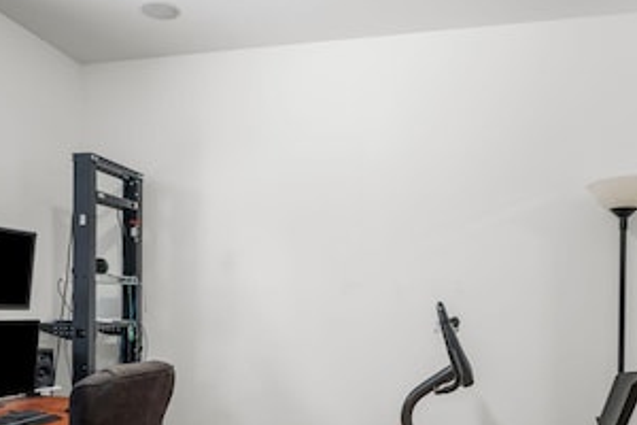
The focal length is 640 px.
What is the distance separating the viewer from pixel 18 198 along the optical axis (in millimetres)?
3650

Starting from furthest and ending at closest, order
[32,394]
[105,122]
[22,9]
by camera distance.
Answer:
1. [105,122]
2. [22,9]
3. [32,394]

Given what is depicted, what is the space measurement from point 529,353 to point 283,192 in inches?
68.5

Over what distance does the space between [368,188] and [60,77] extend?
6.94 feet

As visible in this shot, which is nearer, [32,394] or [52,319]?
[32,394]

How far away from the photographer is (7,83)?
3650 mm

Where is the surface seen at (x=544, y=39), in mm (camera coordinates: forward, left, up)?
(3983, -1244, 940)

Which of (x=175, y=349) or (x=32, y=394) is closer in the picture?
(x=32, y=394)

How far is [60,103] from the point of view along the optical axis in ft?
13.7

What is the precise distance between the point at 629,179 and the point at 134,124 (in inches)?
116

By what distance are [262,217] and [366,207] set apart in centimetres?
66

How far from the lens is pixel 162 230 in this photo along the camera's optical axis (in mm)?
4205

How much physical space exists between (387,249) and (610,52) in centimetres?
160

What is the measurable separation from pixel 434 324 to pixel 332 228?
84cm

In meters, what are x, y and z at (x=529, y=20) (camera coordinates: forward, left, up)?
(3.98, -1.16, 1.05)

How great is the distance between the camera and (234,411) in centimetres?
396

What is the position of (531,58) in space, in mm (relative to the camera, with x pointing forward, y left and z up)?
(3980, -1180, 839)

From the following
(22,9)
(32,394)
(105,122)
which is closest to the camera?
(32,394)

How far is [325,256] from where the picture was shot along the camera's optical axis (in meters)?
4.01

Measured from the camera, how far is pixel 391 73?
162 inches

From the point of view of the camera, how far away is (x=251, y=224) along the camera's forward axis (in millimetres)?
4127

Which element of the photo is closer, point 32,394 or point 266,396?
point 32,394

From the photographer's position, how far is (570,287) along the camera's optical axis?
3.77 meters
